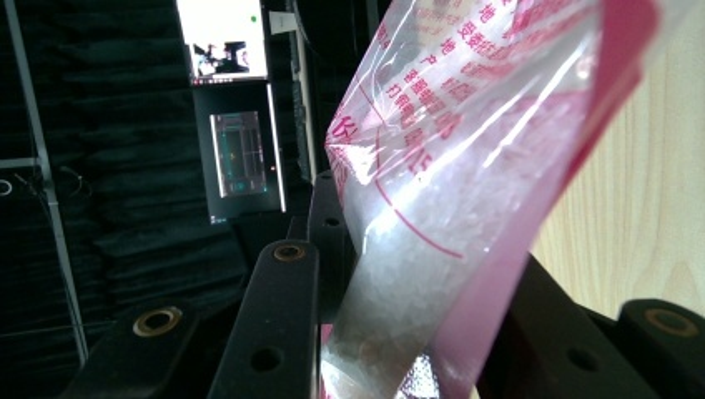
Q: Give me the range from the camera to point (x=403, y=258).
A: 7.1 cm, roughly.
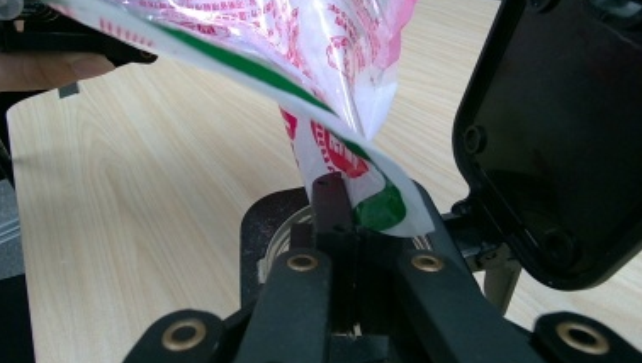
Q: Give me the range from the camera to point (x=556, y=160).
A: 9.8 cm, roughly.
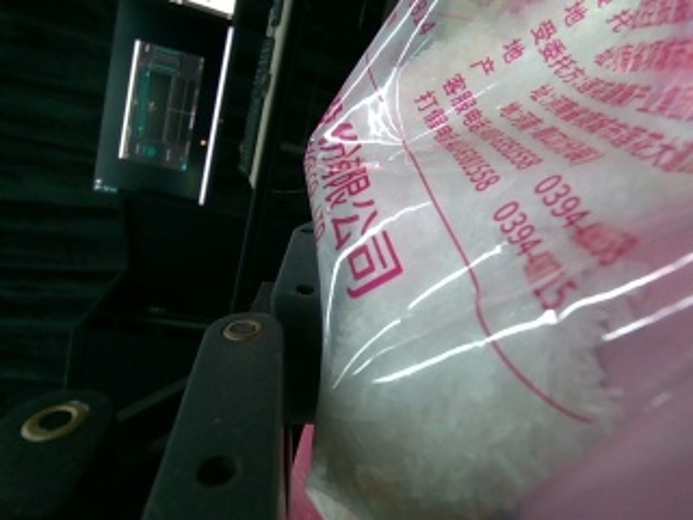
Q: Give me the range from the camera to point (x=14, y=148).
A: 191.9 cm, roughly.
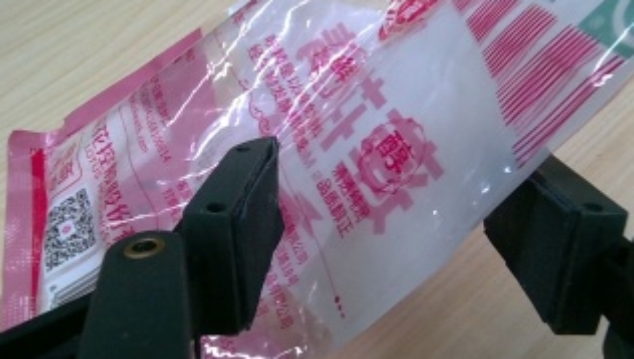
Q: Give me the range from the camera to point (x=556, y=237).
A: 7.2 cm, roughly.
